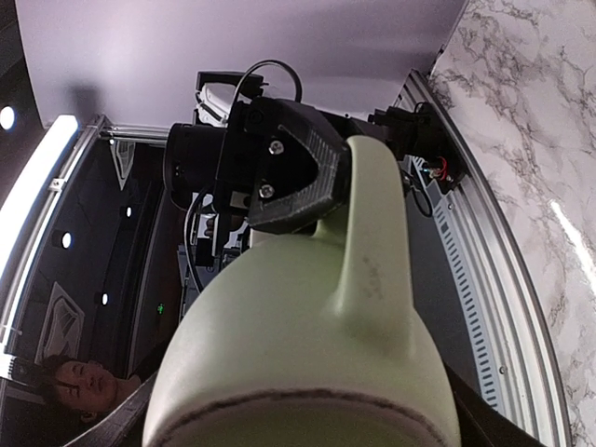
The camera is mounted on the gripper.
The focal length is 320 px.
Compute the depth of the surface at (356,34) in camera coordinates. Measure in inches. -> Around 22.4 in.
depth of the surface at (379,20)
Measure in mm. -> Around 538 mm.
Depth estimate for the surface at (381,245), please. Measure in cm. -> Around 6.3 cm.
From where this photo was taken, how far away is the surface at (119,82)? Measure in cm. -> Around 62.5 cm.
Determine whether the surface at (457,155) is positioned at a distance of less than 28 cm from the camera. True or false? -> False.
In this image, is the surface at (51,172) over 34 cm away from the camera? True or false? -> True.
